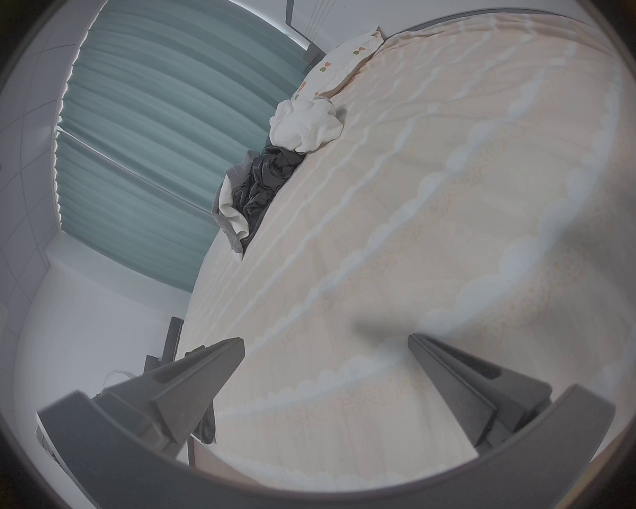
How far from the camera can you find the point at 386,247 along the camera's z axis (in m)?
0.128

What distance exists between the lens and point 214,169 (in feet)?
4.673

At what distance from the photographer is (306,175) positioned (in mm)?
326

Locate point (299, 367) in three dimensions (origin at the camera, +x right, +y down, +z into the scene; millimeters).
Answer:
(-17, 102, 146)

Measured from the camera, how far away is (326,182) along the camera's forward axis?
9.72 inches

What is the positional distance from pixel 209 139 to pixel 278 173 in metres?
1.417

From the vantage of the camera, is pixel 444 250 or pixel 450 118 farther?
pixel 450 118

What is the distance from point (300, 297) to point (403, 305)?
0.112 meters

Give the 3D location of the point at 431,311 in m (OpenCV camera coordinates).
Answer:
(0.063, 0.032, 0.087)

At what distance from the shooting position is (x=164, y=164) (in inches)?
49.28

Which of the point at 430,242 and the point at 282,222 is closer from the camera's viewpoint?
the point at 430,242

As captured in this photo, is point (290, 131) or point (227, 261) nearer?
point (290, 131)

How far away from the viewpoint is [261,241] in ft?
1.215

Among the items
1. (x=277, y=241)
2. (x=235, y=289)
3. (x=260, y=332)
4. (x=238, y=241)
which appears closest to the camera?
(x=260, y=332)

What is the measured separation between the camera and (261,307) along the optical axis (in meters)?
0.250

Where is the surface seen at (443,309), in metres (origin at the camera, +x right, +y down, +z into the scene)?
(0.068, 0.030, 0.082)

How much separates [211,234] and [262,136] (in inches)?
48.51

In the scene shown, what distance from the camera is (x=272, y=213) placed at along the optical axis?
1.290 feet

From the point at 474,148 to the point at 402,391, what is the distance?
16.8cm

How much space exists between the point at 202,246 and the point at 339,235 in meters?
2.327

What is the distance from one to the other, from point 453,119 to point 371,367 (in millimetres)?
212

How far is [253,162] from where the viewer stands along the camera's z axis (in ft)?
1.267

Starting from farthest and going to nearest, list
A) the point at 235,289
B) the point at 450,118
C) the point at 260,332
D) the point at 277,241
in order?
the point at 235,289 → the point at 277,241 → the point at 260,332 → the point at 450,118
